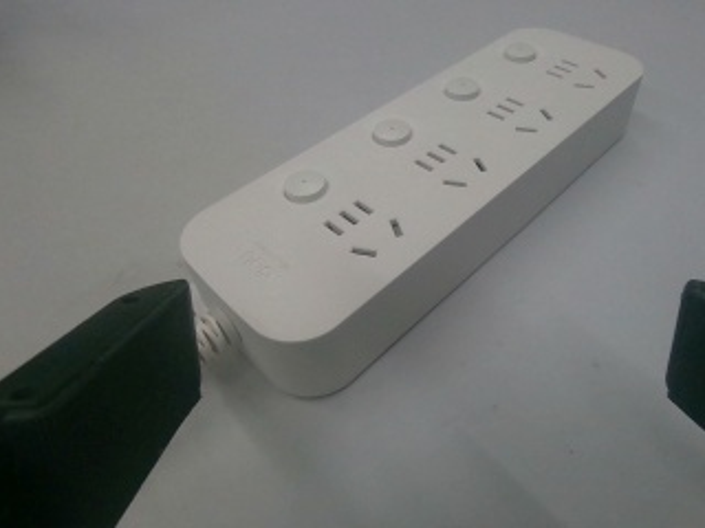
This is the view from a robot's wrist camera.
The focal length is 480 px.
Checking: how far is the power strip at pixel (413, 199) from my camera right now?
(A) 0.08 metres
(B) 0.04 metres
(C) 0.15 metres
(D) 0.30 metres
C
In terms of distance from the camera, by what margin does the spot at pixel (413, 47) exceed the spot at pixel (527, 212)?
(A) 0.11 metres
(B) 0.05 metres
A
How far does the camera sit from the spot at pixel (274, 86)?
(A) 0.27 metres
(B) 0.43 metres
A
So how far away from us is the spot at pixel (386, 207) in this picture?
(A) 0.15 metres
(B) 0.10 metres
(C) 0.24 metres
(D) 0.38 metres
A
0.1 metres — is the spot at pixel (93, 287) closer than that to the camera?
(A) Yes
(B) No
B
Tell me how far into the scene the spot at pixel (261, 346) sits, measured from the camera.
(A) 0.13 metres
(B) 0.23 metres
A
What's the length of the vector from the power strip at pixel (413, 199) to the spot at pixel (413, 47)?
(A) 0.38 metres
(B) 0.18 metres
B
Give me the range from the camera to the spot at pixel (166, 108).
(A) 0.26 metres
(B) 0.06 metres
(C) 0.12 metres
A
